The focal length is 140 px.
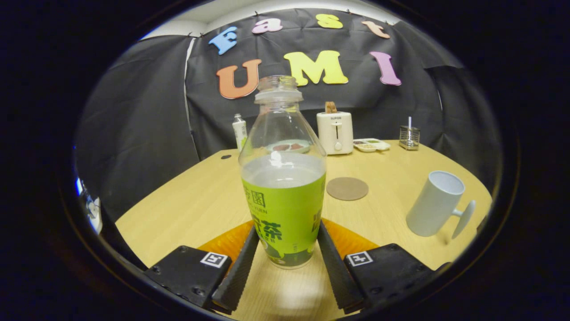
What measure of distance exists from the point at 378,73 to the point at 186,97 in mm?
1265

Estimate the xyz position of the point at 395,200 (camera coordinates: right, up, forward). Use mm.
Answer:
(207, -83, 211)

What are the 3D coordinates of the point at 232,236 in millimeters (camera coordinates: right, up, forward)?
(-50, -73, 103)

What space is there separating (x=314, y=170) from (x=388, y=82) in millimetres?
934

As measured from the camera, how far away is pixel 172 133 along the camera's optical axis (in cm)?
65.4

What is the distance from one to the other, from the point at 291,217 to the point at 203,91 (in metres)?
1.033

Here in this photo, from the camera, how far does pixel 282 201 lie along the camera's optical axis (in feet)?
0.279

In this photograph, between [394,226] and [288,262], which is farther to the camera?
[394,226]

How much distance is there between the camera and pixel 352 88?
63.1 cm

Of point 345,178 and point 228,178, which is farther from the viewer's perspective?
point 228,178

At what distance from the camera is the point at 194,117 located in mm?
765

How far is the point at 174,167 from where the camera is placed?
0.687 metres

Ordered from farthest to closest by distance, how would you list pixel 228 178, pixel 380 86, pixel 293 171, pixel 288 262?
pixel 380 86 > pixel 228 178 > pixel 288 262 > pixel 293 171

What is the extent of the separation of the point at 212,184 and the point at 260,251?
0.297 m

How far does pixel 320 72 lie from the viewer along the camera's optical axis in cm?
63.7

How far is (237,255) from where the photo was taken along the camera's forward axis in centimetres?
7.7

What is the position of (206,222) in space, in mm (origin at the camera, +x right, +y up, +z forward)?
(-157, -129, 218)

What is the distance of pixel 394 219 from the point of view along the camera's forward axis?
169 millimetres

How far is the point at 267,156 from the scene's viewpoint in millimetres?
84

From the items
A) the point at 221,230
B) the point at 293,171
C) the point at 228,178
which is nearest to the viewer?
the point at 293,171

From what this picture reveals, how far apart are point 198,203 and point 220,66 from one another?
3.224ft

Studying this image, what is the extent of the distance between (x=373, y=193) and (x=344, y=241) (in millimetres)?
205

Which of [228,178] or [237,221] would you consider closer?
[237,221]
